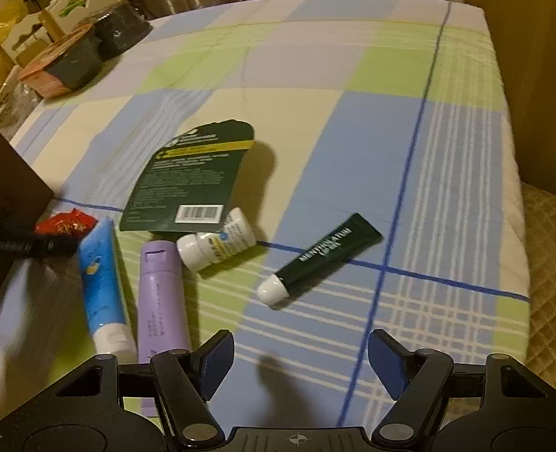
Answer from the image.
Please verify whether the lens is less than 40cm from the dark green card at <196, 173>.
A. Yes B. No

A. Yes

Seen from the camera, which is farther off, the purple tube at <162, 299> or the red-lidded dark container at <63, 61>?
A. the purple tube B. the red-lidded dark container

B. the red-lidded dark container

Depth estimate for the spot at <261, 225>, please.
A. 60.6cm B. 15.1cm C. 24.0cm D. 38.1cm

C. 24.0cm

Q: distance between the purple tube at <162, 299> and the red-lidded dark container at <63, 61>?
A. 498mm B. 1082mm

A. 498mm

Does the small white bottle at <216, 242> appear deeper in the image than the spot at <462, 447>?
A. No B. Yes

B. Yes

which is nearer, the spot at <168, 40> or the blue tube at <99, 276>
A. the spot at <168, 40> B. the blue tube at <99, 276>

B. the blue tube at <99, 276>

